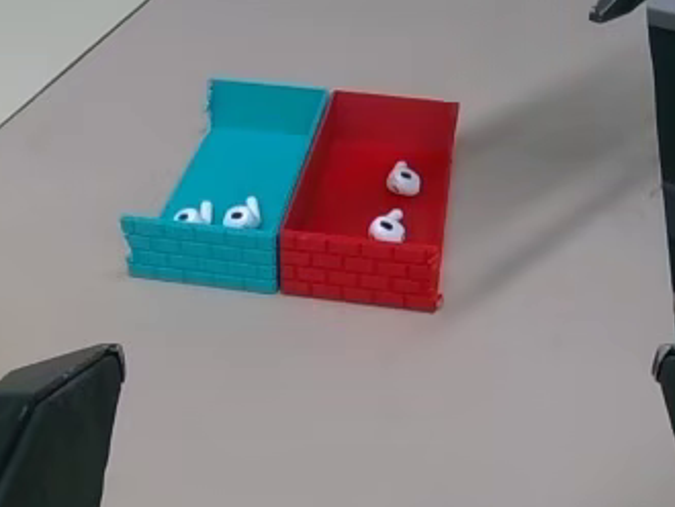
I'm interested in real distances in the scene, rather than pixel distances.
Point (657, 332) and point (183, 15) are 41.1 centimeters apart.
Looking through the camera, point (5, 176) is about 41.9 centimeters away.
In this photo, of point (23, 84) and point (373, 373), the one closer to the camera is point (373, 373).
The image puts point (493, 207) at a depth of 40.8 centimeters.
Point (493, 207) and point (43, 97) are 27.6 centimeters apart.
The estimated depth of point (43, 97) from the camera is 48.9 centimeters.
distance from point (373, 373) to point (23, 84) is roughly 31.6 centimeters
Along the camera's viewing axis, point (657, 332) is 33.6 centimeters out.
